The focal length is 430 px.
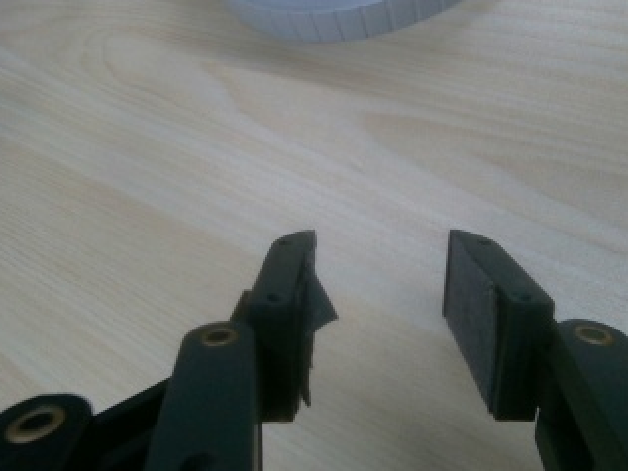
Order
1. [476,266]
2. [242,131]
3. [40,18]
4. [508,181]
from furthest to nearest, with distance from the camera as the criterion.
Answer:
1. [40,18]
2. [242,131]
3. [508,181]
4. [476,266]

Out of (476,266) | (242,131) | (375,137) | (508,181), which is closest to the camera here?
(476,266)

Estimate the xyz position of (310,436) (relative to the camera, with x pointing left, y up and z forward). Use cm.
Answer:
(0.1, -6.2, 13.2)

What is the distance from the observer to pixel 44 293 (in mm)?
187

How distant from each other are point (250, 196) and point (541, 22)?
4.92 inches

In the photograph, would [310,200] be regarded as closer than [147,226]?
Yes

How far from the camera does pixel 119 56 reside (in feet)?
0.725

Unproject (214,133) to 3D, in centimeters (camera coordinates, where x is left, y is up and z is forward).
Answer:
(4.1, 4.3, 18.4)

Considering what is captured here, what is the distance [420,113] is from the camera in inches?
6.06

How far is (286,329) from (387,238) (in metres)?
0.078

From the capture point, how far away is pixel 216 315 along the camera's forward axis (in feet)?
0.511

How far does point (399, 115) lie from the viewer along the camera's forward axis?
0.514ft

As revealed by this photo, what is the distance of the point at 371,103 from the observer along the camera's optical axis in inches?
6.39

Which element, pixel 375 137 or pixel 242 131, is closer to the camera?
pixel 375 137

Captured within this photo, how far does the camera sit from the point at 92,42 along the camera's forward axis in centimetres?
23.2

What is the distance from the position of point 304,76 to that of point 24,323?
6.08 inches

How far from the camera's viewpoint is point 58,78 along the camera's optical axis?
0.759 ft

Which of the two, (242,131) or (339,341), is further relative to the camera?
(242,131)

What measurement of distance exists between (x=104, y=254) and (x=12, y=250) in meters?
0.052

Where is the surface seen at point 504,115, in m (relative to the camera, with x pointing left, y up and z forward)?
(-0.065, 0.041, 0.143)

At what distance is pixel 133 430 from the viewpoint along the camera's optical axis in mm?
64

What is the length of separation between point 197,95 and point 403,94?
0.303 feet

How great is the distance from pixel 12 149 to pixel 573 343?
25.7cm
